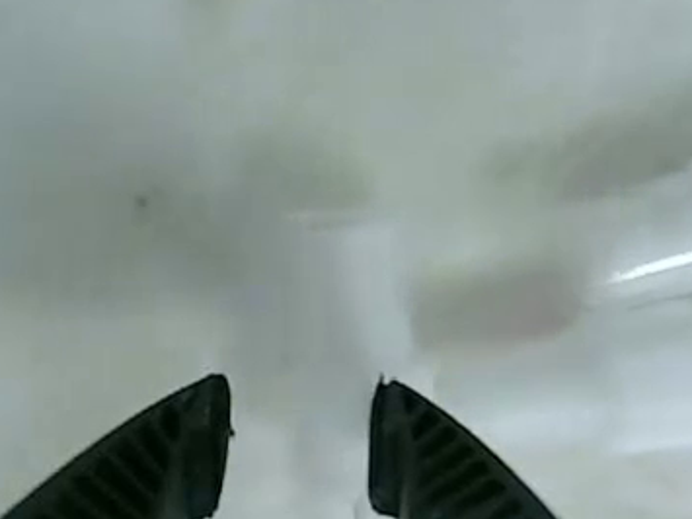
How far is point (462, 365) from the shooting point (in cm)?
14.5

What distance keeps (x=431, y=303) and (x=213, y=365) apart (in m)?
0.037

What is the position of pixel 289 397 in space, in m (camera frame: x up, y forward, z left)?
(-0.022, 0.141, 0.009)

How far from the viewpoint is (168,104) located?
0.132 meters

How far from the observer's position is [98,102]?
13.1 cm

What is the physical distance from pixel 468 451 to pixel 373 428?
0.018m

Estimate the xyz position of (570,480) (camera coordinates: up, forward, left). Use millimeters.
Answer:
(-38, 153, -39)

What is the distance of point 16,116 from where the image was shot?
0.129 metres

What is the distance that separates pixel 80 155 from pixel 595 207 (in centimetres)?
8.1

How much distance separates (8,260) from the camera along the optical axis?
0.434 ft

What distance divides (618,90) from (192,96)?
0.066 meters

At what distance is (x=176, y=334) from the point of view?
137 mm

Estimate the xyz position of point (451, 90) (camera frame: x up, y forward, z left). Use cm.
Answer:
(2.6, 13.8, -1.6)

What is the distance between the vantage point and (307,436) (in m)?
0.143

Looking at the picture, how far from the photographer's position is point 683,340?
146mm

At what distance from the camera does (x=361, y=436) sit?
145 millimetres

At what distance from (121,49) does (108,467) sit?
0.200 ft

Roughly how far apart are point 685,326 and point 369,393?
0.172 ft
